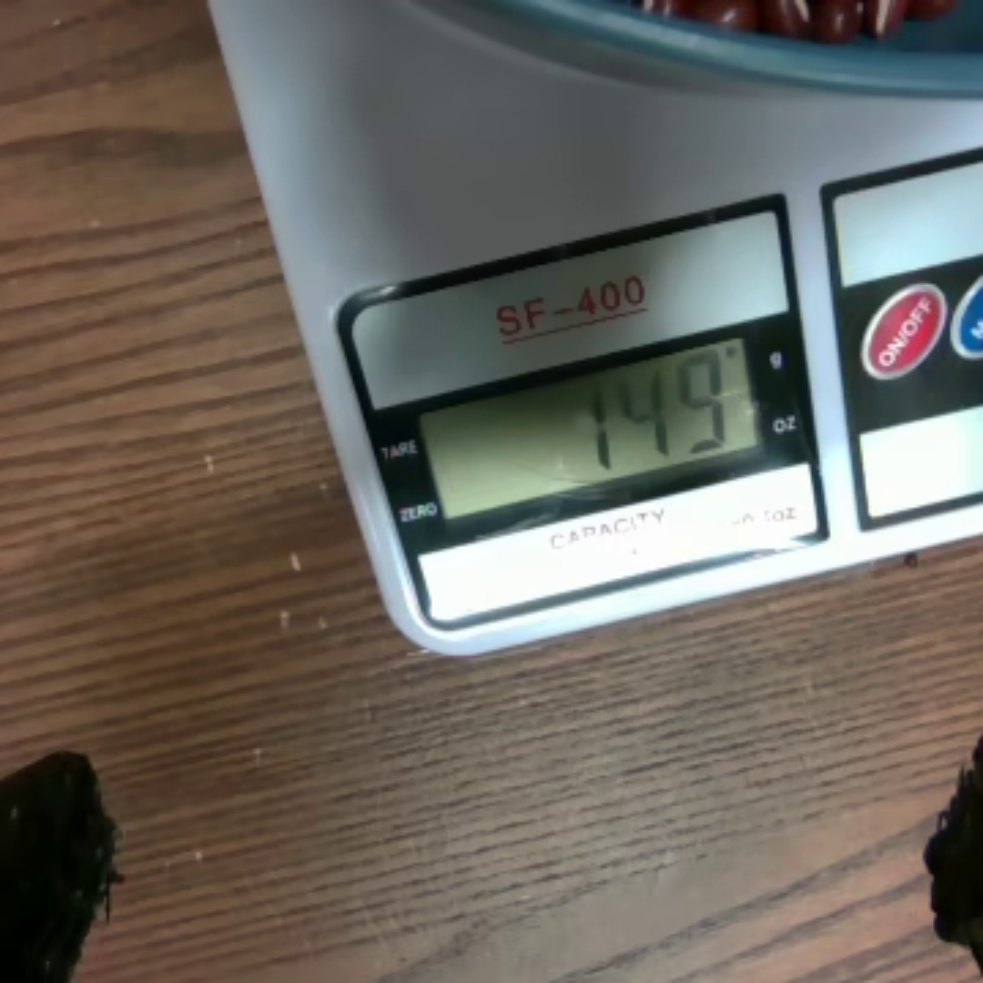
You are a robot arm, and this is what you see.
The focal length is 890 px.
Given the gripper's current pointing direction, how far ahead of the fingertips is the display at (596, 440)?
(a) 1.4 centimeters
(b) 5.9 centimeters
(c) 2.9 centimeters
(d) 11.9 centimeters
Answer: b
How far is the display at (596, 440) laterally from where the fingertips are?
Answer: 0.9 centimeters right
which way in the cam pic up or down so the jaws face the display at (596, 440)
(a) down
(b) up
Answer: b
